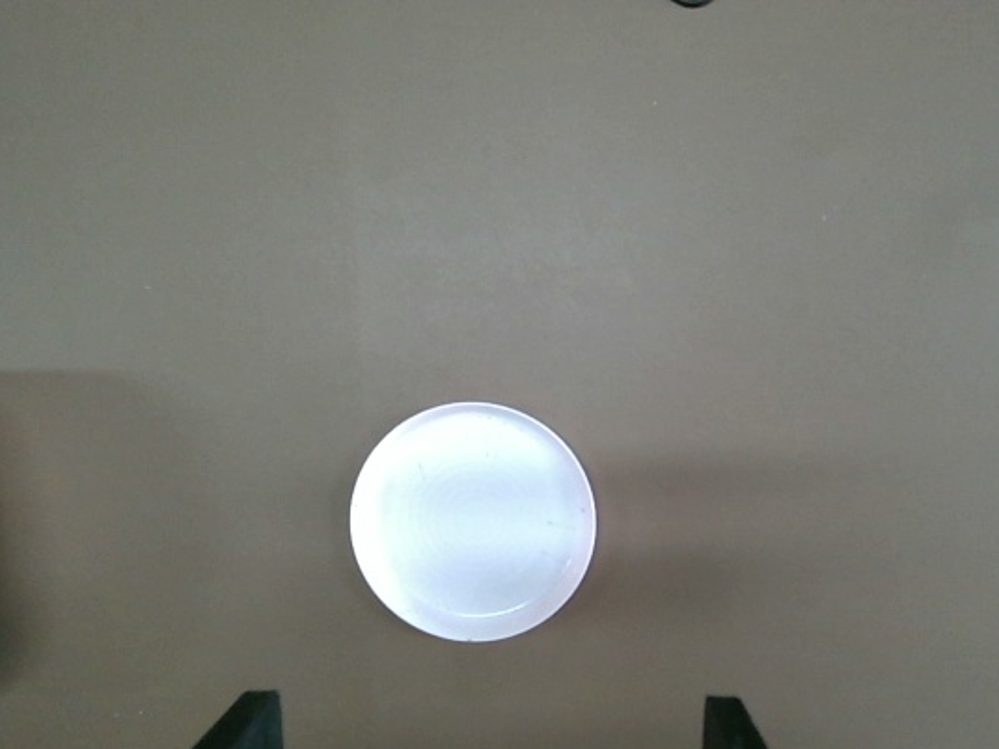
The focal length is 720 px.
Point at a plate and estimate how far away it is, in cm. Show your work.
Pixel: (474, 511)
Edges: (351, 521), (595, 521)
Size in the image = 595 - 351 = 244 px
Physical size: about 18.5 cm
Depth = focal length * physical size / size in the image = 720 * 18.5 / 244 = 54.6 cm
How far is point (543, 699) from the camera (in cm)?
57.9
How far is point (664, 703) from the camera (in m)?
0.579
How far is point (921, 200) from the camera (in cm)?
52.8
